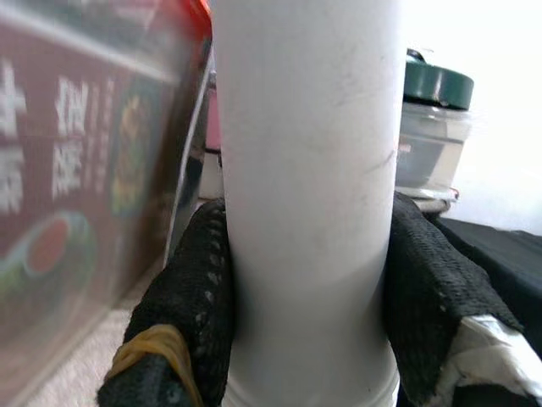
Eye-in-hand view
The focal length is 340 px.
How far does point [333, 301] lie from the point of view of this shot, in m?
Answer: Around 0.067 m
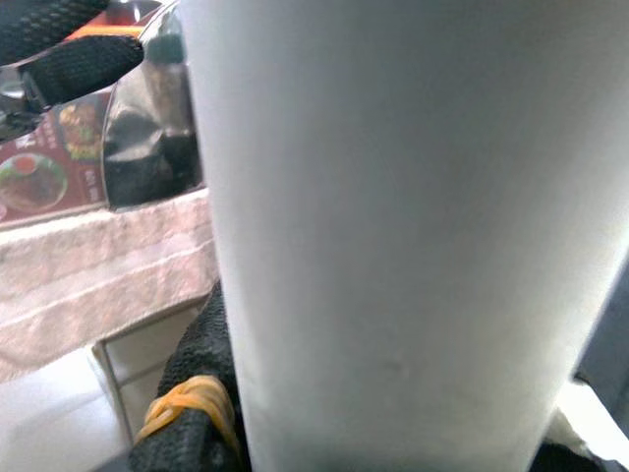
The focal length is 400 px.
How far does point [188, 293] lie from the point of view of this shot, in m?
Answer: Around 0.779 m
